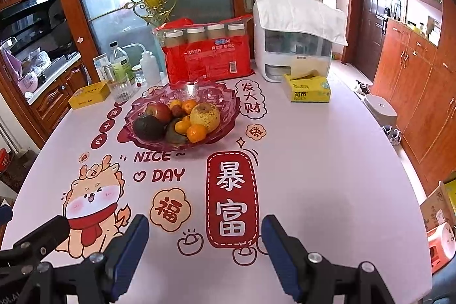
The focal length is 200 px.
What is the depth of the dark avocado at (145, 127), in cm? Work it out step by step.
True span ≈ 6.8 cm
Opposite edges: (132, 127), (164, 127)
Apparent span = 164 − 132 = 32 px
Distance = focal length × true span ÷ apparent span = 200 × 6.8 ÷ 32 = 42.5 cm
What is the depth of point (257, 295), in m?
0.245
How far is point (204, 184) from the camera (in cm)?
38.4
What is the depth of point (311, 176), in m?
0.361
